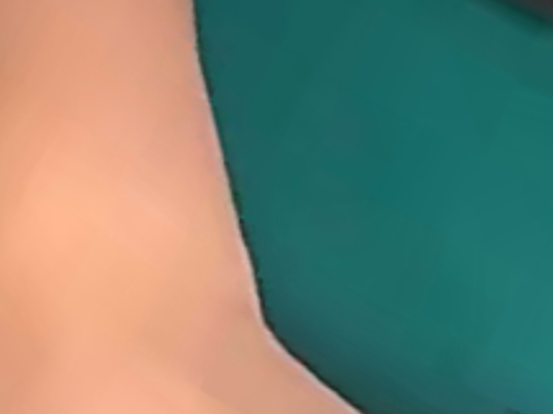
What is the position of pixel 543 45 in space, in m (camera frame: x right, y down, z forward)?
(0.061, -0.037, 0.357)

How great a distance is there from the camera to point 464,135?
364 millimetres

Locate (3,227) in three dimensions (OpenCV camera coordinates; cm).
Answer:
(-4.7, 0.3, 27.5)

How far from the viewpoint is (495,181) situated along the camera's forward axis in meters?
0.361

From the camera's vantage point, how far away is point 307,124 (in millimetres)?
377

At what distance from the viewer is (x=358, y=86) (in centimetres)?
37.3

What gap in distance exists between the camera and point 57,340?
10.36 inches

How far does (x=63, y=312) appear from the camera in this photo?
0.264 meters

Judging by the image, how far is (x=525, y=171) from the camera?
35.7 cm

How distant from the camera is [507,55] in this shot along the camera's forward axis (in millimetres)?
361

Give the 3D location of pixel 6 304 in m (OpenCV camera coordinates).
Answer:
(-0.046, 0.017, 0.273)

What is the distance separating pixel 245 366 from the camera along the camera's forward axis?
274mm
